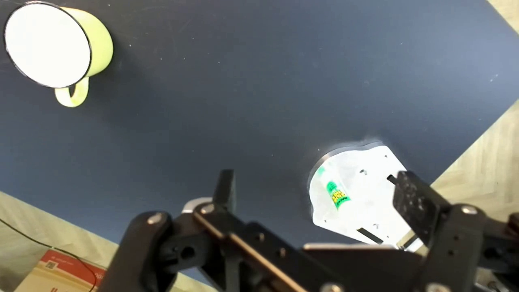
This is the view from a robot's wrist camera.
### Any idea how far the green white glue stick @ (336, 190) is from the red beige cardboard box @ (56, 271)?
151.1 centimetres

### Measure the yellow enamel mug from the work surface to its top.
8.8 centimetres

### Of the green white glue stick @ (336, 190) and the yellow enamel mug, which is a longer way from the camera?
the green white glue stick

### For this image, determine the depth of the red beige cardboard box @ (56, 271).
139.4 centimetres

